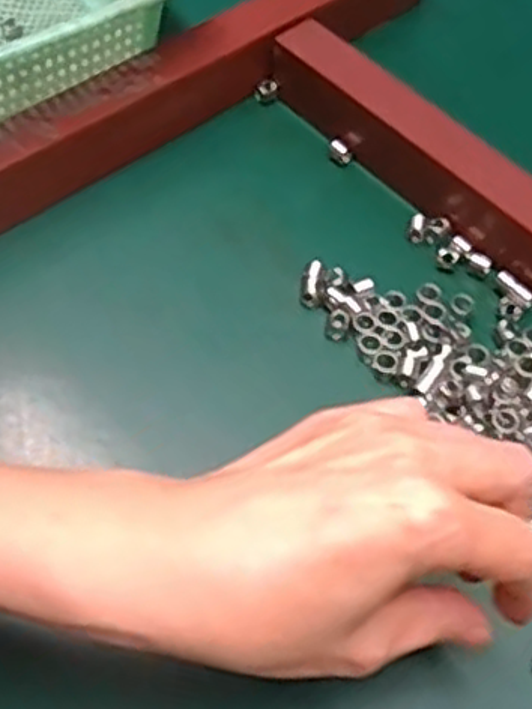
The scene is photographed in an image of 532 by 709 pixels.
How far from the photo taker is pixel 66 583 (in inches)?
9.66

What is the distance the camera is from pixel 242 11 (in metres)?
0.456

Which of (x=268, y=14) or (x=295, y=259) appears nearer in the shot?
(x=295, y=259)

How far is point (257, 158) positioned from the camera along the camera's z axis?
453mm

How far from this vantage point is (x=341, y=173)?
0.454 meters

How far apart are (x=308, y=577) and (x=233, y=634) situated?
2.4cm

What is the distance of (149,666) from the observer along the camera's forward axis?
1.070 ft

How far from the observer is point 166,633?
247mm

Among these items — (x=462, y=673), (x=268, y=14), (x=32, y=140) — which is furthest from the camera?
(x=268, y=14)

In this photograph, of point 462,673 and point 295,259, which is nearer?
point 462,673

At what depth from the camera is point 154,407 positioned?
0.371m

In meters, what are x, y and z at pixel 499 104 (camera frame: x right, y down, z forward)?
(0.142, -0.152, 0.552)

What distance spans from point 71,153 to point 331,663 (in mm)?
253

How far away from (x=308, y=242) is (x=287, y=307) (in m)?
0.039

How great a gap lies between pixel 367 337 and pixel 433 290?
3.8cm

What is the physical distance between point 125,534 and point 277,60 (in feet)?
0.961

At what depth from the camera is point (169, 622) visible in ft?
0.808

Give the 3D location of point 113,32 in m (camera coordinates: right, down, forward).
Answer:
(-0.070, -0.148, 0.413)

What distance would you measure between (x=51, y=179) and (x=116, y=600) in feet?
0.757

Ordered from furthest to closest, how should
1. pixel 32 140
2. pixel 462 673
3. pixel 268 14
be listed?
pixel 268 14
pixel 32 140
pixel 462 673

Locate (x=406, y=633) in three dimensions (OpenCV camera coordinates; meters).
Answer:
(0.039, 0.076, 0.273)

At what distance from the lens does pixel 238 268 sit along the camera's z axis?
1.341 feet
